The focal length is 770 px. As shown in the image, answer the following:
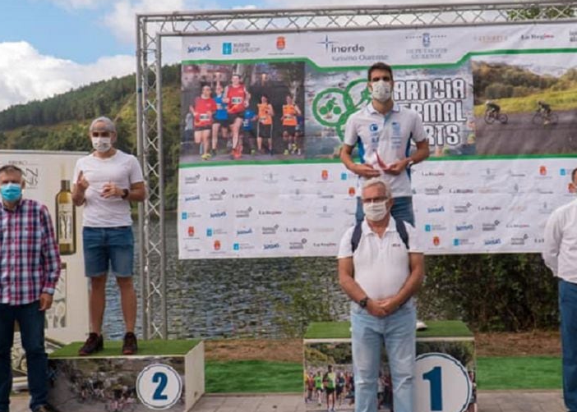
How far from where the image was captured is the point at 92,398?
18.6 ft

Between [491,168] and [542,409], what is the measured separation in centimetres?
232

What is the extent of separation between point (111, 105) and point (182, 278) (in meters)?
5.38

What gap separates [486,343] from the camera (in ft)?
28.1

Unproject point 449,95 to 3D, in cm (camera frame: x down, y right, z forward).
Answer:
(-101, 146, 689)

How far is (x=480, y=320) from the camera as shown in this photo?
1018cm

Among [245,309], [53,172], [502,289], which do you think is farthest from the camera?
[245,309]

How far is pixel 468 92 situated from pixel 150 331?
371 centimetres

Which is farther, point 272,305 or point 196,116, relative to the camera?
point 272,305

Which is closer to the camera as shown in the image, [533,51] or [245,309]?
[533,51]

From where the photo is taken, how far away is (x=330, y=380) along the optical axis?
195 inches

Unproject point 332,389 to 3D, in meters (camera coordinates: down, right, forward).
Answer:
(1.18, 0.28, 4.95)

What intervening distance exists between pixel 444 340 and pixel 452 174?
2372 mm

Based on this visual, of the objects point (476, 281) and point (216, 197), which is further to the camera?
point (476, 281)

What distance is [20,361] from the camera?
6531 millimetres

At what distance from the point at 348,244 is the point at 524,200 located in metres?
2.84

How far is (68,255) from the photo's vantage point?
6903 millimetres

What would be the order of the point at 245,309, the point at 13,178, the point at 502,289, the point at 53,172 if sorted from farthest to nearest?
1. the point at 245,309
2. the point at 502,289
3. the point at 53,172
4. the point at 13,178

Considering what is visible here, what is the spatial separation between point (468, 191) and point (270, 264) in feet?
32.4

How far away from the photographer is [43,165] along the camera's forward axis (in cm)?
680

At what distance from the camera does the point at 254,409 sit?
5705 mm

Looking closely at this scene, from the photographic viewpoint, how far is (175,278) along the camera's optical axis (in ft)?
53.7

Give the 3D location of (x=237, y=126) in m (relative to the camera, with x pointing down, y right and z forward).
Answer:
(-0.73, -0.46, 7.09)
